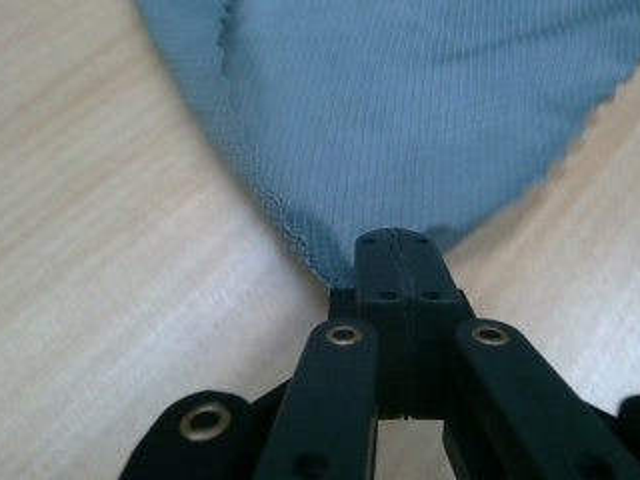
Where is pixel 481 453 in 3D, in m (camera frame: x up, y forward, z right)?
(-0.031, 0.062, 0.024)

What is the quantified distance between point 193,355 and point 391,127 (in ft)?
0.29

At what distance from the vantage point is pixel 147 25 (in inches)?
6.96

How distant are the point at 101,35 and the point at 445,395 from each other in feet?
0.62

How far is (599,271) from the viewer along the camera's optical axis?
0.405 ft

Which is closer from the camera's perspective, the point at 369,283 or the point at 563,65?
the point at 369,283

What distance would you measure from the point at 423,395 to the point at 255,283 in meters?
0.07

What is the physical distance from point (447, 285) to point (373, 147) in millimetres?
58

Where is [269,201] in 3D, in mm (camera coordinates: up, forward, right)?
(11, 124, -14)

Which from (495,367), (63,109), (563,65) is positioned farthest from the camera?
(63,109)

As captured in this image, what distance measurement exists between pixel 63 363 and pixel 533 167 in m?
0.15

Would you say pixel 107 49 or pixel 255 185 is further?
pixel 107 49

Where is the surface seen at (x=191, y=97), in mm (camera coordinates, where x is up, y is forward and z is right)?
(50, 154, -44)

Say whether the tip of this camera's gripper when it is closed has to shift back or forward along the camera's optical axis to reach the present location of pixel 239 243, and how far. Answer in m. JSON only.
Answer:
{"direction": "forward", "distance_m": 0.024}

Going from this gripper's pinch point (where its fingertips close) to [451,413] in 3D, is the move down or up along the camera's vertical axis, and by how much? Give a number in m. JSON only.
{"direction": "down", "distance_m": 0.022}

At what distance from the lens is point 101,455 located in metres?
0.11

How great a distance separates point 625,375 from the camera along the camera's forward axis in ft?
0.36

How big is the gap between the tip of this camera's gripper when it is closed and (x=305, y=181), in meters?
0.03

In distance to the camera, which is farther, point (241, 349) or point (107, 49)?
point (107, 49)

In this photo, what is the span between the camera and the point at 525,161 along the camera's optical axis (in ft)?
0.40

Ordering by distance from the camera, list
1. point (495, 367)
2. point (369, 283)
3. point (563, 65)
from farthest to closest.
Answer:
1. point (563, 65)
2. point (369, 283)
3. point (495, 367)

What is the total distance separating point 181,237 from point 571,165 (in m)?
0.13

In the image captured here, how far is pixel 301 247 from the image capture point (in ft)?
0.38

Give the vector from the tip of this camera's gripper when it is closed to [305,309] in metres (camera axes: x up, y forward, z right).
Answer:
(-0.012, 0.013, -0.021)

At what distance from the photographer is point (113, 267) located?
0.14m

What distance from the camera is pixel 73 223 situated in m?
0.14

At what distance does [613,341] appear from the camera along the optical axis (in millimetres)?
115
